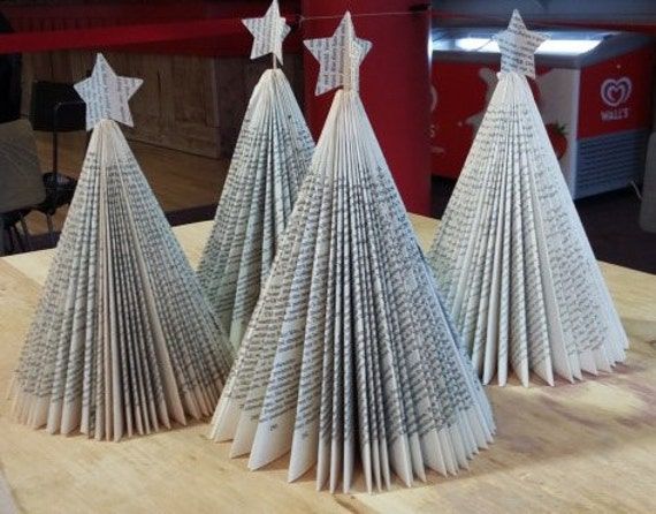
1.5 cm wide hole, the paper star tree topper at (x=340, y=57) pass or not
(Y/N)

N

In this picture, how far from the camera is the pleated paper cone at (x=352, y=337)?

59.9 cm

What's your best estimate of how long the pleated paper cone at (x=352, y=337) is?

18.6 cm

